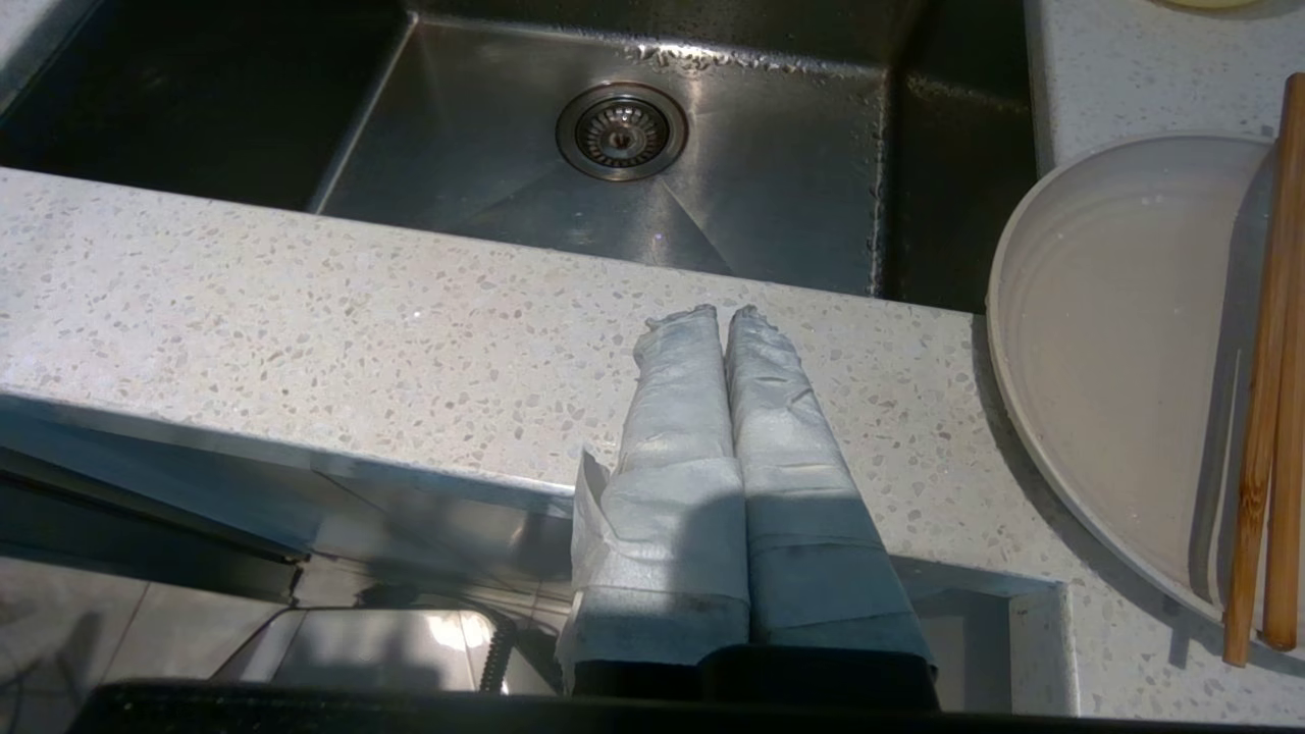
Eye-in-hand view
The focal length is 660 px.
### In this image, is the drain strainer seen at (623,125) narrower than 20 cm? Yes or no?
yes

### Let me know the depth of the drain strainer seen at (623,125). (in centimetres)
60.3

